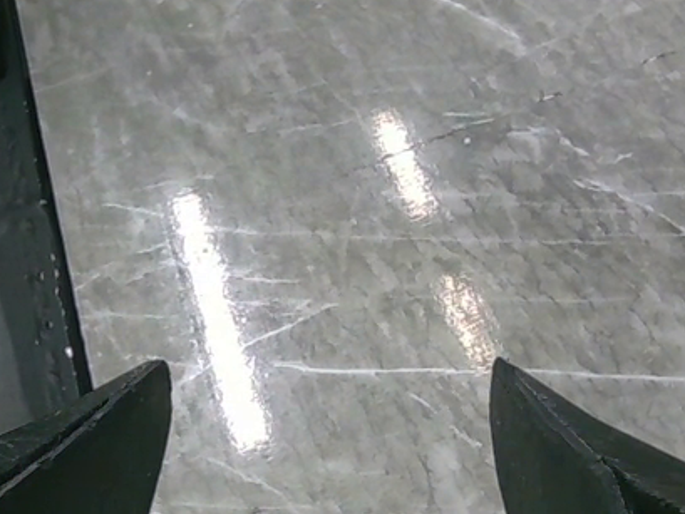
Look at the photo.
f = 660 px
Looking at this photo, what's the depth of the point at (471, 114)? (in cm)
40.4 cm
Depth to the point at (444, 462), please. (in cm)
33.3 cm
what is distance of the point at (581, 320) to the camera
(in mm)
349 mm
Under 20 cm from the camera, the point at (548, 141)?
no
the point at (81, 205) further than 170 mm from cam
yes
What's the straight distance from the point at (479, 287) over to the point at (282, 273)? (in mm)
113 mm
